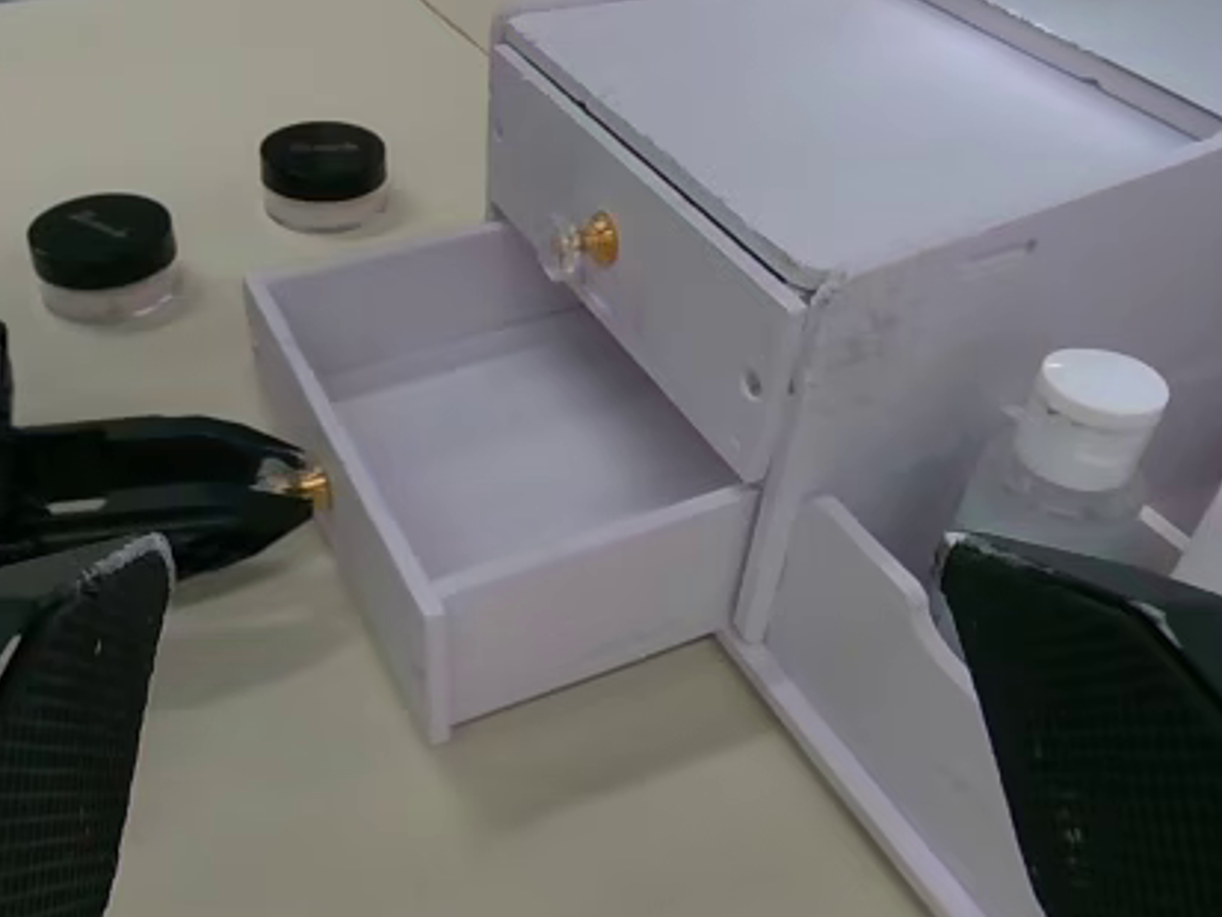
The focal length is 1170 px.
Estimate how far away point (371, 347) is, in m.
0.370
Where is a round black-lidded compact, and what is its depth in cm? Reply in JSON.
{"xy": [105, 249], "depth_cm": 40.9}
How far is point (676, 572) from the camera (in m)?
0.282
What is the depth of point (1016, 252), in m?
0.244
